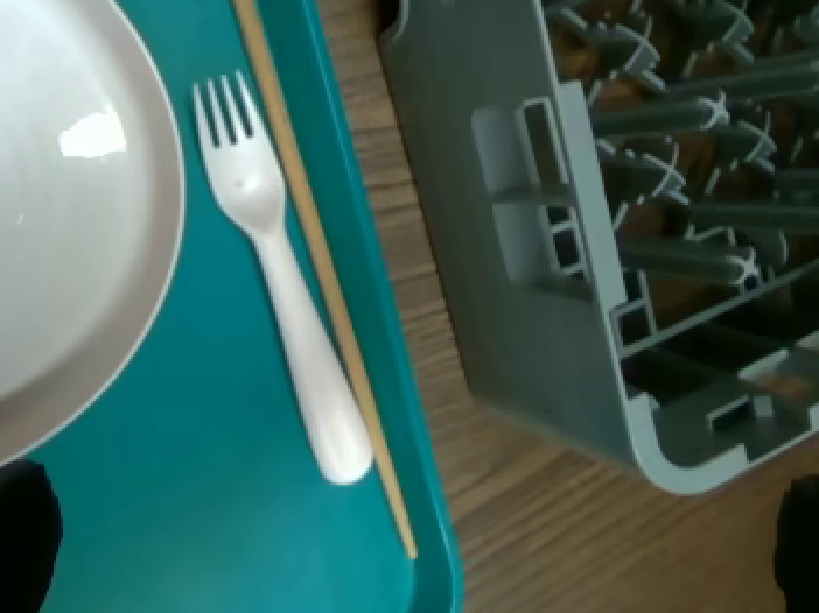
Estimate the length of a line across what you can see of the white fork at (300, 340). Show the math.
Real size ≈ 15.6 cm
Opposite edges: (213, 81), (348, 483)
Size in pixels = √((348 − 213)² + (483 − 81)²) = 424 px
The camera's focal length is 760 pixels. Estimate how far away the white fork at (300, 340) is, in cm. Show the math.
Distance = focal length × real size ÷ size in pixels = 760 × 15.6 ÷ 424 = 28.0 cm
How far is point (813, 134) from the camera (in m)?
0.354
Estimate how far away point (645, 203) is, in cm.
33.4
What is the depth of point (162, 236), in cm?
25.0
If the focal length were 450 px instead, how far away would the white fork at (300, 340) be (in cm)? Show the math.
Distance = focal length × real size ÷ size in pixels = 450 × 15.6 ÷ 424 = 16.6 cm
